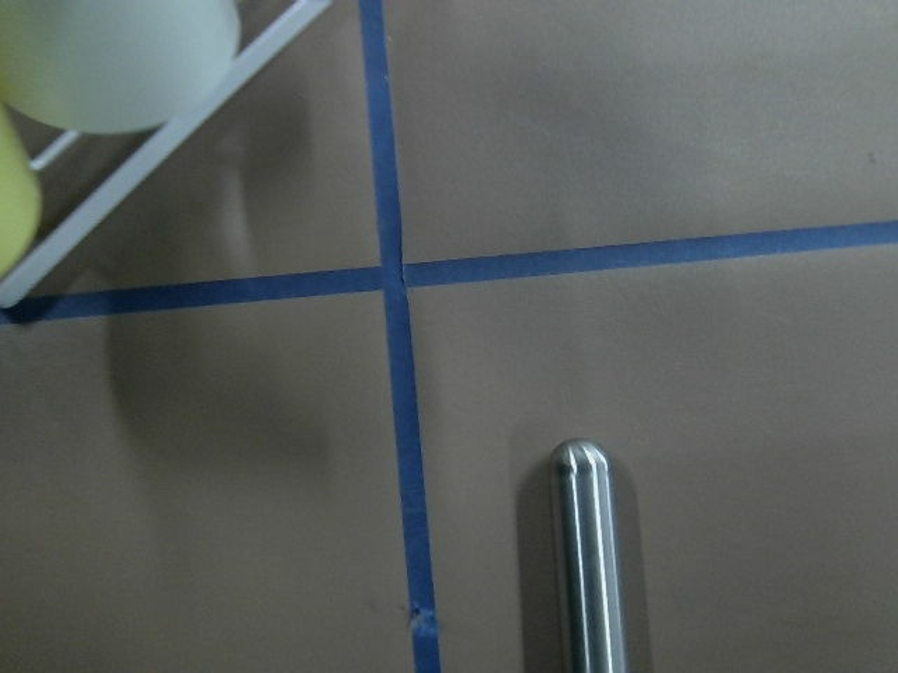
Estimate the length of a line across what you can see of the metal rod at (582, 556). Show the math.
Real span ~ 2.1 cm
Edges: (558, 559), (616, 554)
Apparent span = sqrt((616 - 558)**2 + (559 - 554)**2) = 58 px
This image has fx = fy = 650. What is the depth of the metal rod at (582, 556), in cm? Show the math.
Distance from the camera = focal length * real span / apparent span = 650 * 2.1 / 58 = 23.5 cm
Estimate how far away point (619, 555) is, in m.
0.253
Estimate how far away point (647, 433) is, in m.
0.258
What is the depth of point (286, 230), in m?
0.261
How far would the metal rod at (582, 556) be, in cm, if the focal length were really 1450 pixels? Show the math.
Distance from the camera = focal length * real span / apparent span = 1450 * 2.1 / 58 = 52.5 cm
